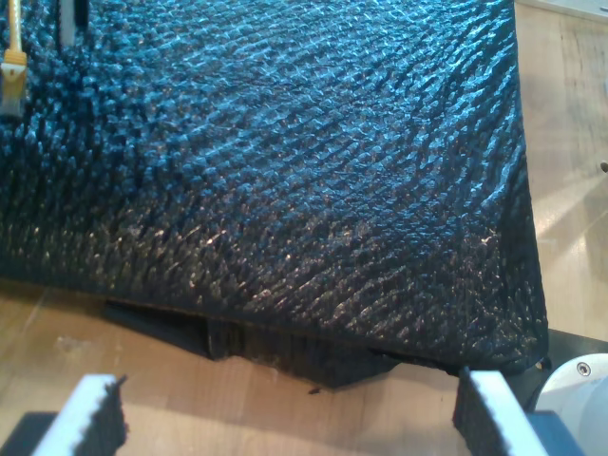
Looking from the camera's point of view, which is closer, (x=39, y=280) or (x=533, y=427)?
(x=533, y=427)

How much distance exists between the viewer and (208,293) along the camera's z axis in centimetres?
26.0

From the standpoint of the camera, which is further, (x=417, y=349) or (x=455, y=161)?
(x=455, y=161)

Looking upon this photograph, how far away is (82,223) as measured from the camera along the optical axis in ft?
0.89

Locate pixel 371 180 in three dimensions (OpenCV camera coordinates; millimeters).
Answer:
(35, -27, 300)

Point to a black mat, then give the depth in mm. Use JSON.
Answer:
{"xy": [286, 171], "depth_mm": 294}

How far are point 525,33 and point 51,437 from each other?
520 mm

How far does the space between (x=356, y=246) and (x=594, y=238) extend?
230 millimetres

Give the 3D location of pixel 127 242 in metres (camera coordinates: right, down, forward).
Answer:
(-0.081, 0.005, 0.267)

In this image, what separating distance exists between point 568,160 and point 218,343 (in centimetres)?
30.5

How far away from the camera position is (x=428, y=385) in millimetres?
350

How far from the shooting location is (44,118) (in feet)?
0.99

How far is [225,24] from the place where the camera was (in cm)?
35.5

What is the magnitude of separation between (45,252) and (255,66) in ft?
0.51

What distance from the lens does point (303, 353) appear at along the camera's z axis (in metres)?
0.31

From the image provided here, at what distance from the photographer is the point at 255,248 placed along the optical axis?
269 millimetres

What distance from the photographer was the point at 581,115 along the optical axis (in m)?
0.47

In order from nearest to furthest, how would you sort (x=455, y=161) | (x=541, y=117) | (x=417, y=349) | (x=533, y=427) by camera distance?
(x=533, y=427), (x=417, y=349), (x=455, y=161), (x=541, y=117)
